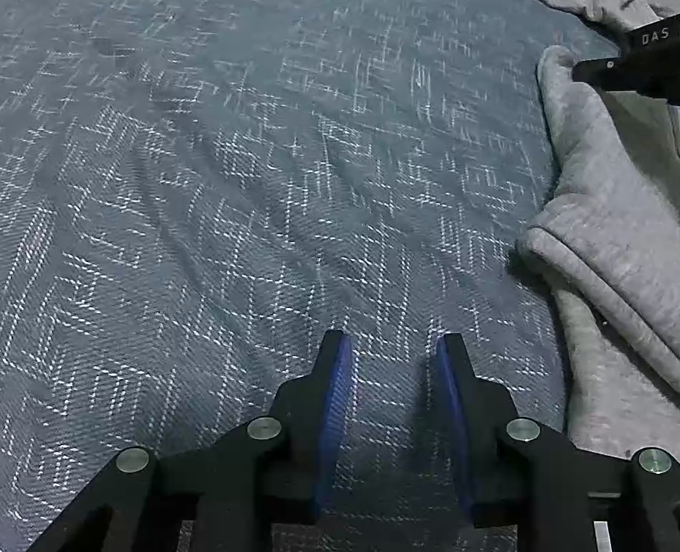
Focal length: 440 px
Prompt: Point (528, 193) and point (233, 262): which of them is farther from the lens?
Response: It's point (528, 193).

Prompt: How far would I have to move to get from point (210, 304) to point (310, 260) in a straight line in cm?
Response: My estimate is 3.6cm.

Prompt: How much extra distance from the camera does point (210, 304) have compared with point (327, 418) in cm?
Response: That's about 3.6cm.

